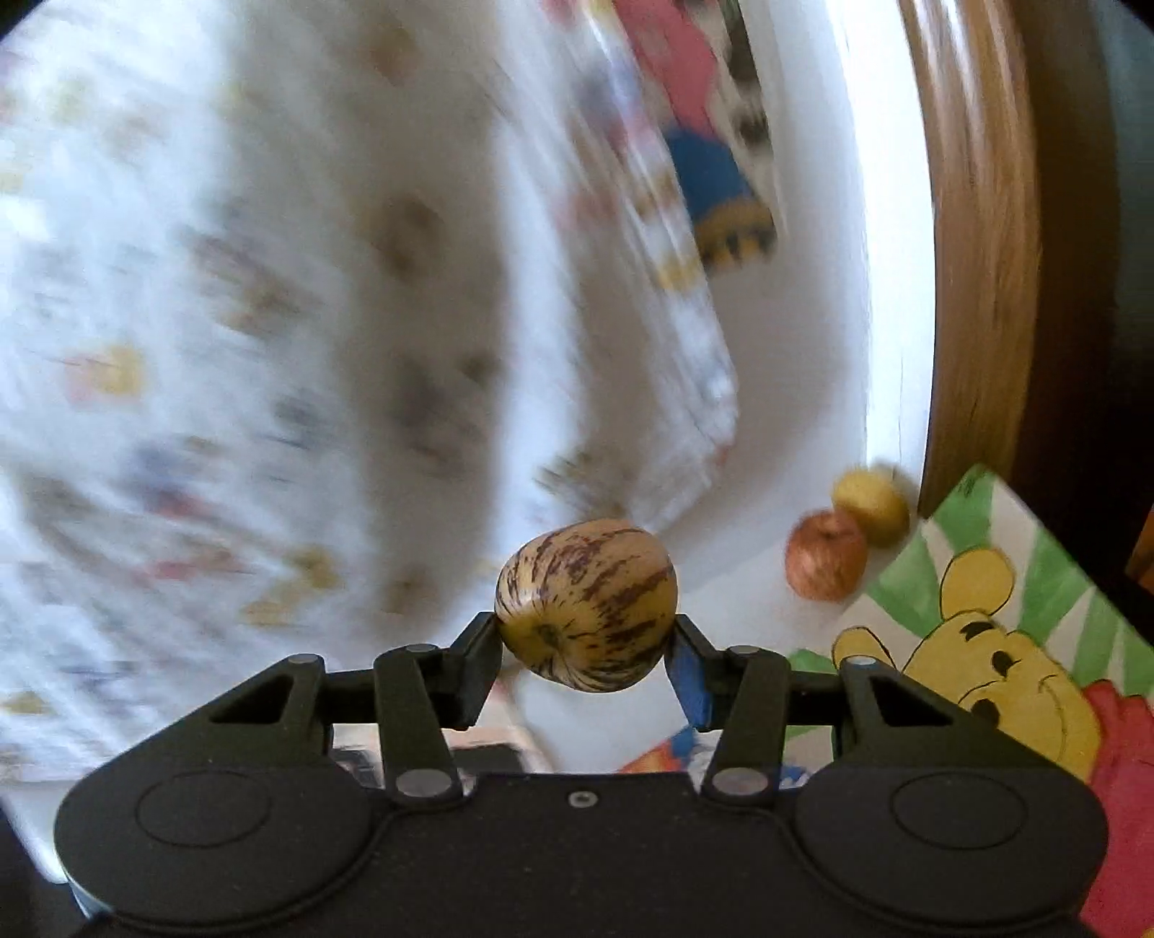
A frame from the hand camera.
Tap the brown fruit at (827, 552) on its left side, camera view. Does the brown fruit at (827, 552) end up farther or closer, relative to the striped fruit at (586, 600)?
[A] farther [B] closer
A
If a reach ended at the striped fruit at (586, 600) instead of the brown fruit at (827, 552), which way must the arm go to fix it, left or right?
[A] left [B] right
B
